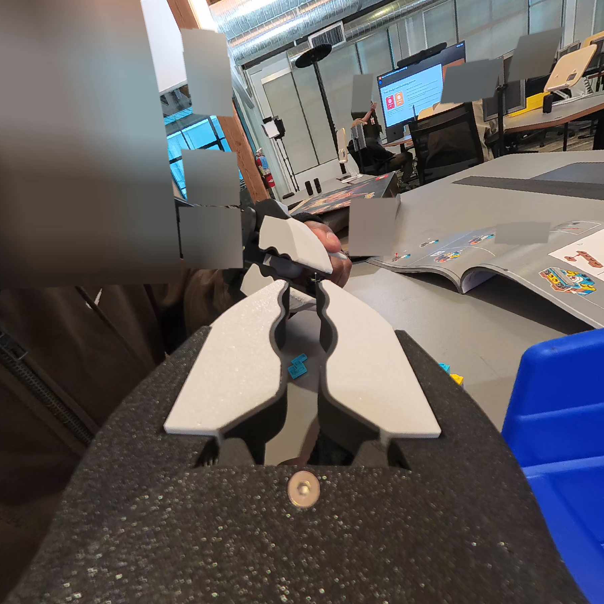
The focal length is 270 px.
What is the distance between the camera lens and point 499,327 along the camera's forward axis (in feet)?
0.75

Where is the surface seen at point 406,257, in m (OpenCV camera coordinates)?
(0.154, -0.066, 0.395)

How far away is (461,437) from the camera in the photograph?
0.06m

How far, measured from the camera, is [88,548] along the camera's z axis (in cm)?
4.3

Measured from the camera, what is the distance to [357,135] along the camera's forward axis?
3.61m

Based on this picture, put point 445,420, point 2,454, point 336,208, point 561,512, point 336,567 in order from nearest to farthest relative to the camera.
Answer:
point 336,567
point 445,420
point 561,512
point 2,454
point 336,208

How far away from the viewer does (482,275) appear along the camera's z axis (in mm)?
280

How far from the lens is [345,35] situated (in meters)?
4.75

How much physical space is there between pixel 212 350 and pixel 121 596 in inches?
2.11

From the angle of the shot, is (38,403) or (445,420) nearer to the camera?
(445,420)

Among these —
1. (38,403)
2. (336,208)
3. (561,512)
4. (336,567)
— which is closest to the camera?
(336,567)

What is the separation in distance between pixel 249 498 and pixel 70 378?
0.864ft

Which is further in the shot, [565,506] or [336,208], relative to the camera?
[336,208]

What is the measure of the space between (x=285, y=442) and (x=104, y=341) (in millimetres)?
209

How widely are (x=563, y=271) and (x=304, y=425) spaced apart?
243 millimetres

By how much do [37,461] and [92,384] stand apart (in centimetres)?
6.9

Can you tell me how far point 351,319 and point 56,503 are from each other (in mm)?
252

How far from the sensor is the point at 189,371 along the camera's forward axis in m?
0.08

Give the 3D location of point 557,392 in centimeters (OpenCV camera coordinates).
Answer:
(8.1, 2.8, 8.5)

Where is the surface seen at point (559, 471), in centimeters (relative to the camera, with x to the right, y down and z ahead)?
(9.1, 6.0, 9.5)

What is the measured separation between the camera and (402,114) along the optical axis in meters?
4.59

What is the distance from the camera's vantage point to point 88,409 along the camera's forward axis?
0.24m

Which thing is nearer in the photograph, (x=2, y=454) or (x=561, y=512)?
(x=561, y=512)
